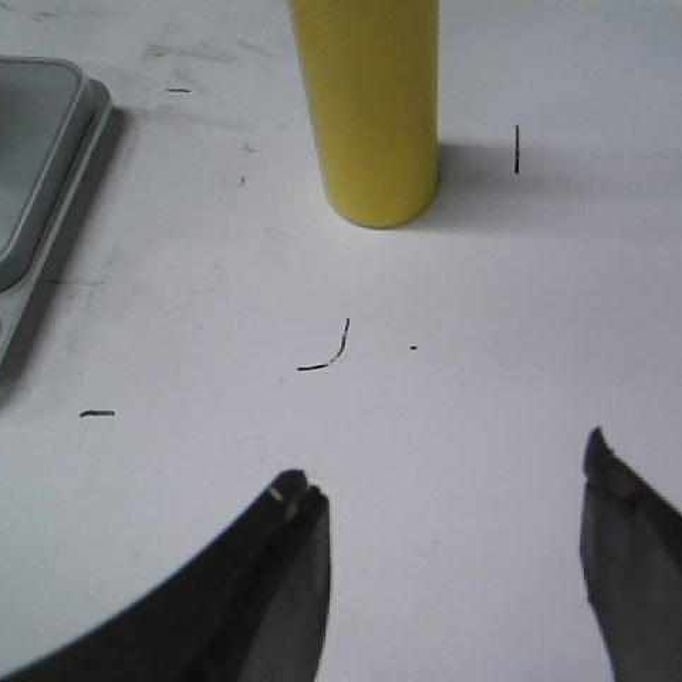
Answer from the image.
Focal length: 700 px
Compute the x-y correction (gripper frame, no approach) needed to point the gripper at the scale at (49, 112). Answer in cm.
Go 20.8 centimeters left and 4.5 centimeters up.
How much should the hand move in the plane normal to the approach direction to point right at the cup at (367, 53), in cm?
Go 3.2 centimeters left and 7.4 centimeters up.
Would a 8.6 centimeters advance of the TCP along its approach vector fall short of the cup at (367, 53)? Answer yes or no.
yes
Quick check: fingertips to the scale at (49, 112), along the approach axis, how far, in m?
Roughly 0.285 meters ahead of the tips.
